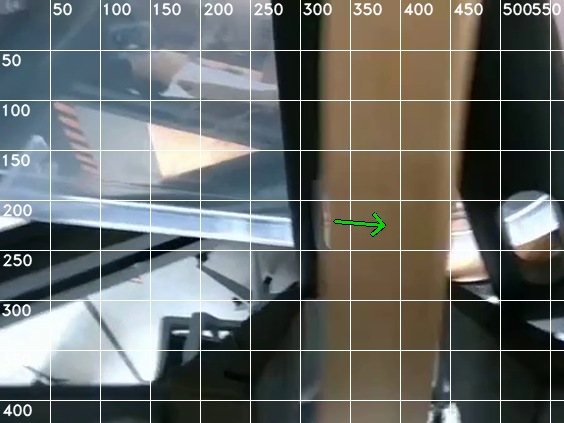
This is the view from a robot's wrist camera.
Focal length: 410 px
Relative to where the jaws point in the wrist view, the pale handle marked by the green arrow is 1.1 inches up.
